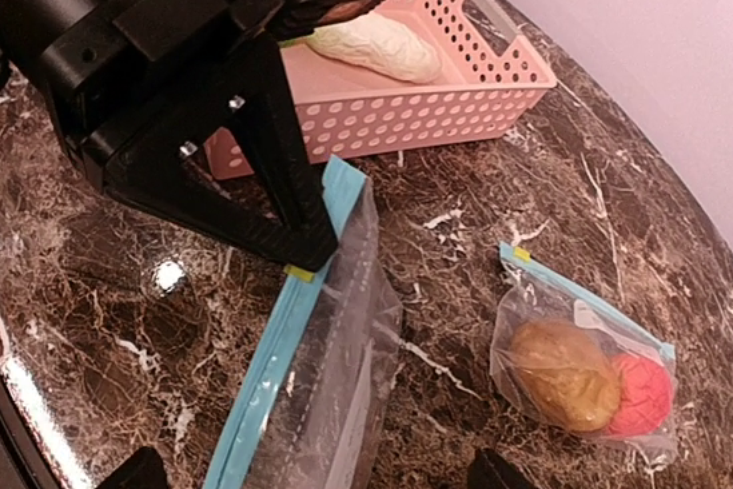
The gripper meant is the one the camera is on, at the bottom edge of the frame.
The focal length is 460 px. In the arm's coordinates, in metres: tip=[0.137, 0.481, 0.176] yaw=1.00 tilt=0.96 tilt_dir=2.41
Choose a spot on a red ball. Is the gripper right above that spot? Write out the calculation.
Red ball: pixel (646, 384)
Where the gripper would land: (253, 472)
Gap right in the image ≈ 0.251 m
Gap up in the image ≈ 0.033 m
Image right, in the arm's axes = (cos(yaw), sin(yaw)) = (cos(1.00), sin(1.00)) = (0.540, 0.841)
Image up, in the arm's axes = (-sin(yaw), cos(yaw)) = (-0.841, 0.540)
Move = gap right · image right + gap up · image up = 0.251 · (0.540, 0.841) + 0.033 · (-0.841, 0.540) = (0.108, 0.229) m
Target = tip + move = (0.137, 0.481) + (0.108, 0.229) = (0.245, 0.710) m
Distance to move = √(0.108² + 0.229²) = 0.253 m
Lined up (within 0.02 m)? 0.253 ≥ 0.02, so no
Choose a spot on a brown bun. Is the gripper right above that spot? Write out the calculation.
Brown bun: pixel (564, 370)
Where the gripper would land: (253, 472)
Gap right in the image ≈ 0.175 m
Gap up in the image ≈ 0.048 m
Image right, in the arm's axes = (cos(yaw), sin(yaw)) = (cos(1.00), sin(1.00)) = (0.540, 0.841)
Image up, in the arm's axes = (-sin(yaw), cos(yaw)) = (-0.841, 0.540)
Move = gap right · image right + gap up · image up = 0.175 · (0.540, 0.841) + 0.048 · (-0.841, 0.540) = (0.054, 0.173) m
Target = tip + move = (0.137, 0.481) + (0.054, 0.173) = (0.191, 0.654) m
Distance to move = √(0.054² + 0.173²) = 0.181 m
Lined up (within 0.02 m)? 0.181 ≥ 0.02, so no
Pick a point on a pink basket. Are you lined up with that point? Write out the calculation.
Pink basket: pixel (357, 112)
Where the gripper would land: (253, 472)
Gap right in the image ≈ 0.050 m
Gap up in the image ≈ 0.211 m
Image right, in the arm's axes = (cos(yaw), sin(yaw)) = (cos(1.00), sin(1.00)) = (0.540, 0.841)
Image up, in the arm's axes = (-sin(yaw), cos(yaw)) = (-0.841, 0.540)
Move = gap right · image right + gap up · image up = 0.050 · (0.540, 0.841) + 0.211 · (-0.841, 0.540) = (-0.150, 0.156) m
Target = tip + move = (0.137, 0.481) + (-0.150, 0.156) = (-0.013, 0.637) m
Distance to move = √((-0.150)² + 0.156²) = 0.216 m
Lined up (within 0.02 m)? 0.216 ≥ 0.02, so no
